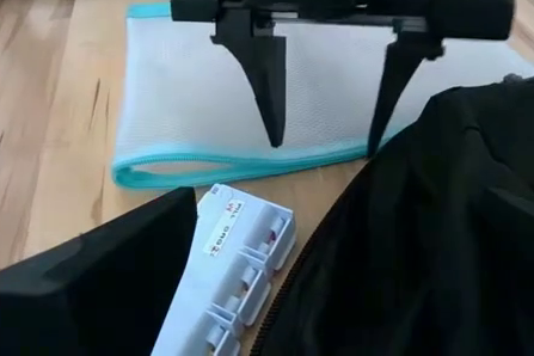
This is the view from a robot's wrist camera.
1. Relative to the gripper, where exactly is the white pill organiser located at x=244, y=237: left/right, above/below, ahead/behind? Tell me briefly.
4.2 cm left, 6.1 cm down and 7.6 cm forward.
